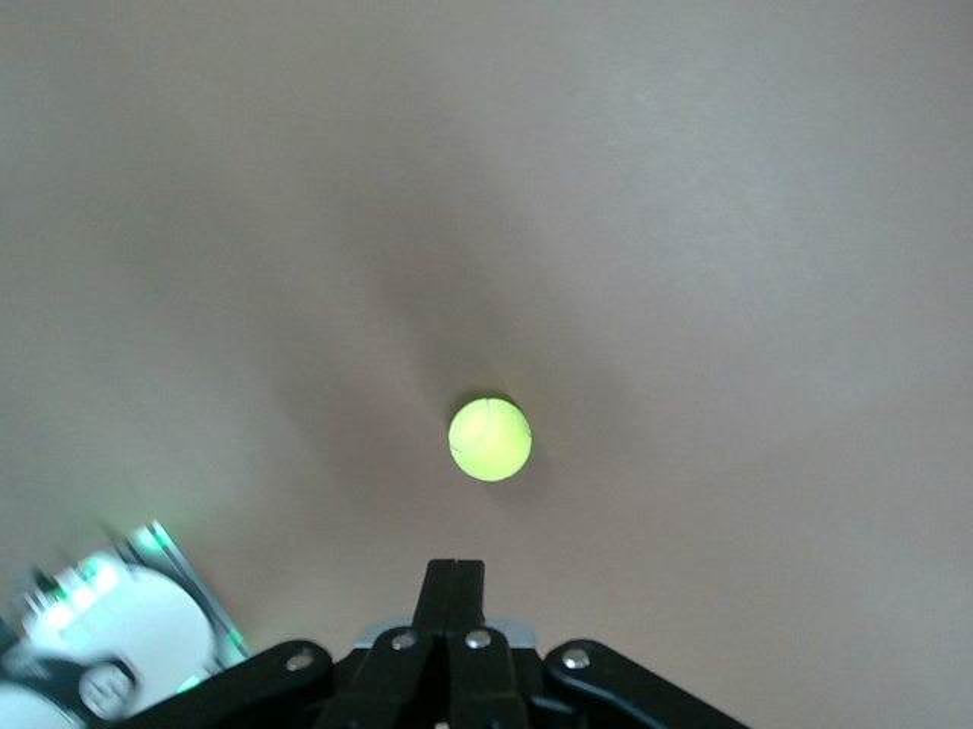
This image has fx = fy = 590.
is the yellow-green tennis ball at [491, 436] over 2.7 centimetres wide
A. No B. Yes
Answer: B. Yes
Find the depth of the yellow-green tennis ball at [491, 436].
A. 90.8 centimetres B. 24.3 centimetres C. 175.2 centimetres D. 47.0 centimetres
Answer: D. 47.0 centimetres
